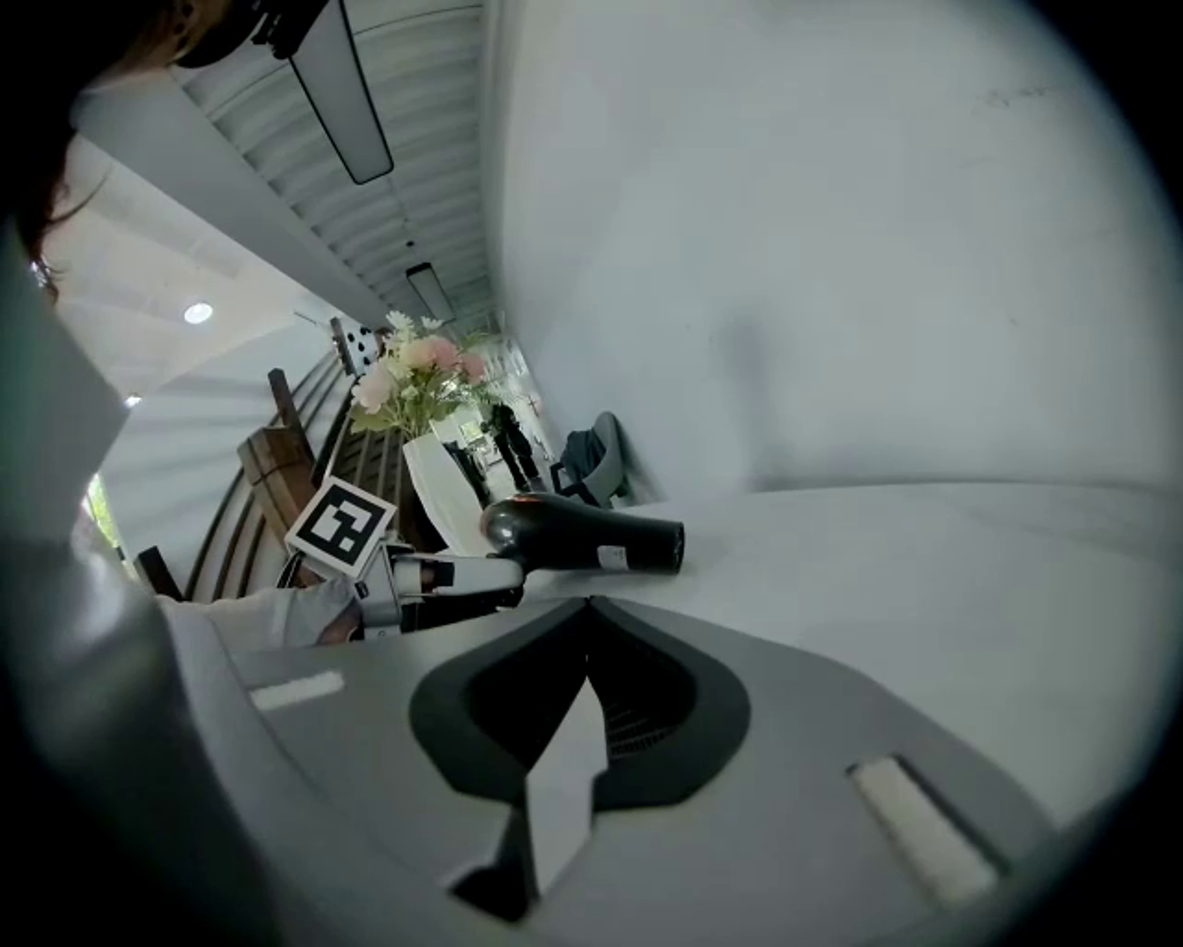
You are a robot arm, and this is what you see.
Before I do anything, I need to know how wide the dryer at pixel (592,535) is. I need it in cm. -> 6.2 centimeters
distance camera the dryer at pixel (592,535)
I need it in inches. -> 9.8 inches
